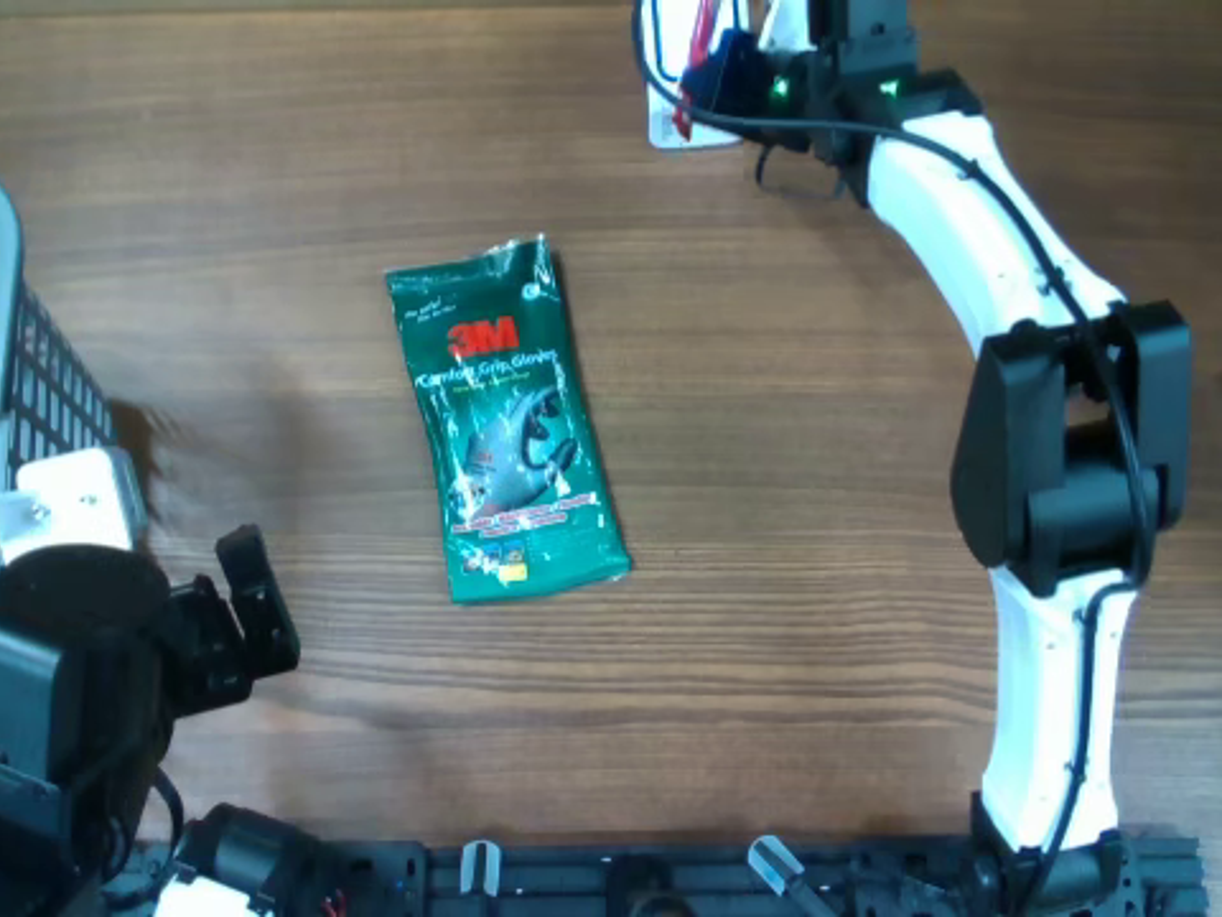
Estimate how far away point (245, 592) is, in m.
0.533
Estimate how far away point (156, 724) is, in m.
0.473
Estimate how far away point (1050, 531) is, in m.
0.557
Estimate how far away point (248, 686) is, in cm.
53.0
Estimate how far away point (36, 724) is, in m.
0.378
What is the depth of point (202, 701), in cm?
53.1
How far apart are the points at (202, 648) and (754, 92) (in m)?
0.528
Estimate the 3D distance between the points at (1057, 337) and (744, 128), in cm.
35.0
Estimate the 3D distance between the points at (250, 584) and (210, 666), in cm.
4.1
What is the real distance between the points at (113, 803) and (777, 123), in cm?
60.2
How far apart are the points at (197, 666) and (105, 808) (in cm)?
10.9
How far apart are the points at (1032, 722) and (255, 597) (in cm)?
41.1
